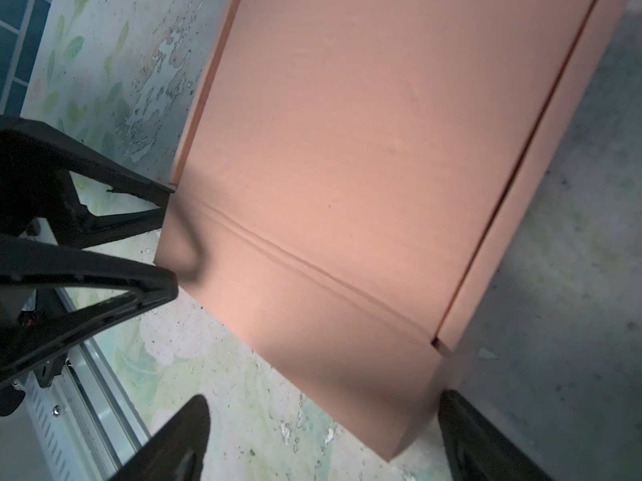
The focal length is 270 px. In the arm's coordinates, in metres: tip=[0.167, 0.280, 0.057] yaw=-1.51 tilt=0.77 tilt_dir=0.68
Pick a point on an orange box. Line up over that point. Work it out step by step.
Orange box: pixel (382, 117)
Where the gripper would land: (323, 402)
Offset right in the picture ≈ 0.027 m
Offset up in the picture ≈ 0.093 m
Picture right, in the arm's axes = (cos(yaw), sin(yaw)) = (cos(-1.51), sin(-1.51)) = (0.061, -0.998)
Picture up, in the arm's axes = (-sin(yaw), cos(yaw)) = (0.998, 0.061)
Move = offset right × picture right + offset up × picture up = 0.027 × (0.061, -0.998) + 0.093 × (0.998, 0.061) = (0.094, -0.021) m
Goal = tip + move = (0.167, 0.280) + (0.094, -0.021) = (0.261, 0.259) m
Length of the move = √(0.094² + (-0.021)²) = 0.096 m
Lined up already (within 0.02 m)? 0.096 ≥ 0.02, so no
